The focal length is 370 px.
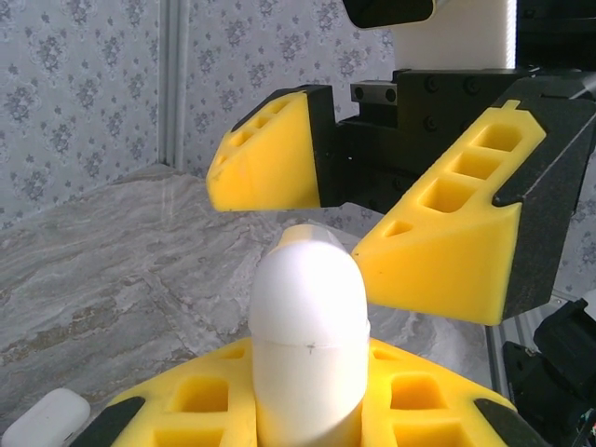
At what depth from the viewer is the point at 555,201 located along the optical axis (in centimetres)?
8.9

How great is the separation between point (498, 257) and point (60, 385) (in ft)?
1.382

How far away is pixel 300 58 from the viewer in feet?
2.239

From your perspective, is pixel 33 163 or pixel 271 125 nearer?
pixel 271 125

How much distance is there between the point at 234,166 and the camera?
15.1cm

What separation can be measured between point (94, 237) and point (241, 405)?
1.902 feet

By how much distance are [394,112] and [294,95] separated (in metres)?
0.047

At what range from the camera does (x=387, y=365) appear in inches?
2.94

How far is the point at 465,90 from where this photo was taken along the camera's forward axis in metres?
0.129

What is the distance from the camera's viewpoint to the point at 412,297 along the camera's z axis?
0.091 m

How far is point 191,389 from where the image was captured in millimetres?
67

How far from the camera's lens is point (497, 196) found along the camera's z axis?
81mm

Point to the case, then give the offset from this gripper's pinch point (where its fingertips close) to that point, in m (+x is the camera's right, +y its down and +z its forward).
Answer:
(308,321), offset (0.000, -0.020, -0.036)

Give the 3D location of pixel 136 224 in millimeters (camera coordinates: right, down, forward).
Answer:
(-275, 1, 603)

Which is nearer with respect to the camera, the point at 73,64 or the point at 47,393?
the point at 47,393

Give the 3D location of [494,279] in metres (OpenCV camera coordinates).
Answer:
(0.045, 0.013, 0.086)

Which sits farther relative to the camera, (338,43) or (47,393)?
(338,43)

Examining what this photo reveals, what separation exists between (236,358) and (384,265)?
0.130ft
